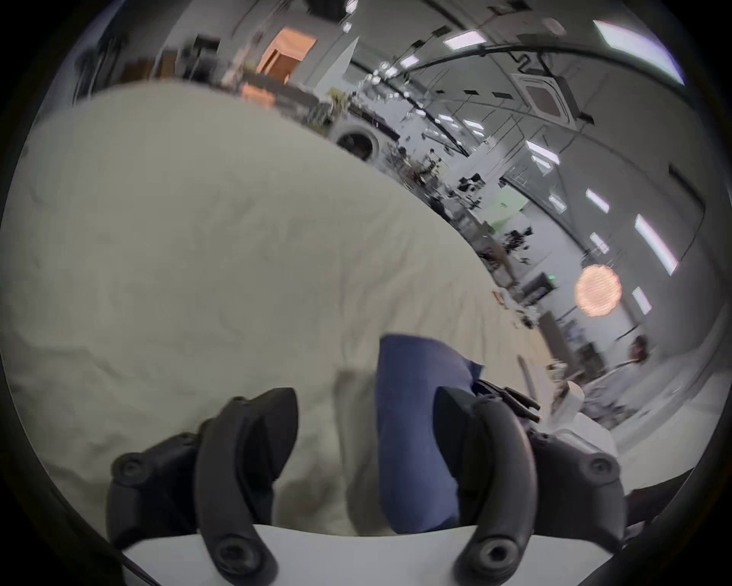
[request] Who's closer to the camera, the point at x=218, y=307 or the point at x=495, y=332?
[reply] The point at x=218, y=307, I think.
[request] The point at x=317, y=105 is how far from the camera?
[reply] Maybe 132.4cm.
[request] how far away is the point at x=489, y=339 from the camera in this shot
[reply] 44.4cm or so.
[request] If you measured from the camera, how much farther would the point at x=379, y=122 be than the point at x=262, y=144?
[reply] By about 120.3cm.
